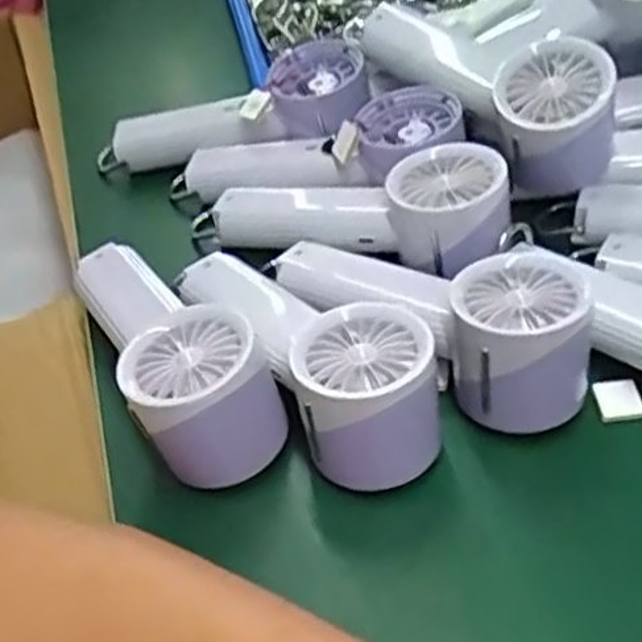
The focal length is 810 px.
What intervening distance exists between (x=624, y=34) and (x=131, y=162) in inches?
12.90

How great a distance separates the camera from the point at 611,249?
0.437 m

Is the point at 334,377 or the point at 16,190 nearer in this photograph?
the point at 334,377

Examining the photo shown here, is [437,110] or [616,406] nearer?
[616,406]

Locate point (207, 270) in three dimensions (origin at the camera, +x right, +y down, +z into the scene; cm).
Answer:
(-6.3, -2.8, 45.3)

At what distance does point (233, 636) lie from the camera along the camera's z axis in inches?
10.25

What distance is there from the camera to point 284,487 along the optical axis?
0.382 meters

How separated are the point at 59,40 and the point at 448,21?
1.381ft

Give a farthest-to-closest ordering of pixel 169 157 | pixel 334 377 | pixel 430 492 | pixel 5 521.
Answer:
pixel 169 157, pixel 430 492, pixel 334 377, pixel 5 521

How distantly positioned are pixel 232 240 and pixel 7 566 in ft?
0.819

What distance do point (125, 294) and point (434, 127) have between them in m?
0.211

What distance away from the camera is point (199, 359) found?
36.2cm

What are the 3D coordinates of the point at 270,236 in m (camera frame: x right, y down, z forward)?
(-0.030, -0.050, 0.485)

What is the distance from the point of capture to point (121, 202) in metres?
0.595

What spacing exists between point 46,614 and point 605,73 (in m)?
0.370

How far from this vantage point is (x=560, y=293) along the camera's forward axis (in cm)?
36.9

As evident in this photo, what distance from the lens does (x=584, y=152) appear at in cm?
45.3

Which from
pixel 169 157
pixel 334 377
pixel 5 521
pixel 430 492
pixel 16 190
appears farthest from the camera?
pixel 16 190

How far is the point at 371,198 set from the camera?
46.4 cm

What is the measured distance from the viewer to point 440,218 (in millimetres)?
420

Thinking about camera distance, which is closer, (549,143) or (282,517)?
(282,517)

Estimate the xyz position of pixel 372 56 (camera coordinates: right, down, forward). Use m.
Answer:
(0.033, -0.169, 0.529)
